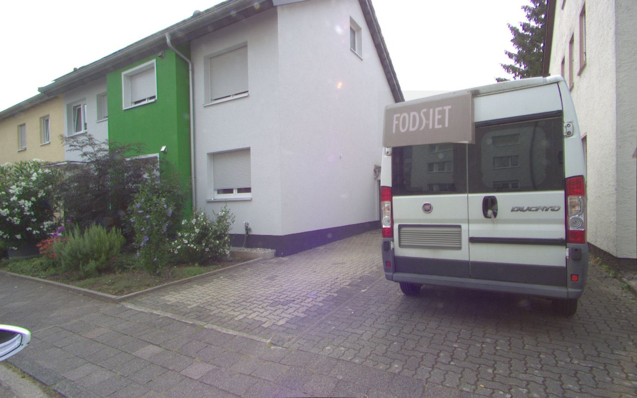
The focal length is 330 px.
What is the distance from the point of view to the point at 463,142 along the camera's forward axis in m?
3.50

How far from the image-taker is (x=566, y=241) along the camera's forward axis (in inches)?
118

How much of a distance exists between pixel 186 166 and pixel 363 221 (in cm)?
647

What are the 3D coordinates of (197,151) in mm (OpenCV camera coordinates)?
(-3535, -1498, 9526)

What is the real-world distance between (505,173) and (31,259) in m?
9.68

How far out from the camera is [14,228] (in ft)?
26.5

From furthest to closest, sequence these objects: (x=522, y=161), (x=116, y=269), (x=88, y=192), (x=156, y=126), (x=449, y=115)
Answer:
(x=156, y=126) > (x=88, y=192) > (x=116, y=269) > (x=449, y=115) > (x=522, y=161)

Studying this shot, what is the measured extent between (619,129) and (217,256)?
25.8 feet

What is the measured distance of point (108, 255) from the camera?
6.83 meters

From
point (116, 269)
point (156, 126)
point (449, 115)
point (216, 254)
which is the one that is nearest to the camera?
point (449, 115)

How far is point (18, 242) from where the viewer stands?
8055mm

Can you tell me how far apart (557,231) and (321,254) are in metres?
5.69

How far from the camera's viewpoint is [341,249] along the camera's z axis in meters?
8.99

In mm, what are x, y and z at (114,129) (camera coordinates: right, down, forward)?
(-6807, -2431, 10847)

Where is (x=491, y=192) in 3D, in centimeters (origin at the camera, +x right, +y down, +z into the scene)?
(178, -13, 335)

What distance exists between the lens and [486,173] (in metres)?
3.40

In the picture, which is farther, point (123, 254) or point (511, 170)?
point (123, 254)

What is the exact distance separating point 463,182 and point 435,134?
2.05 ft

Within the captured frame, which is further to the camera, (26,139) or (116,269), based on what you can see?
(26,139)

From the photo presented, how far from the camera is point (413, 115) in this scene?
388 cm

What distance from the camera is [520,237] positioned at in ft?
10.7

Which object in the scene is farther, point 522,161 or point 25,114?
point 25,114

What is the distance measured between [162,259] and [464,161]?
5.65 meters
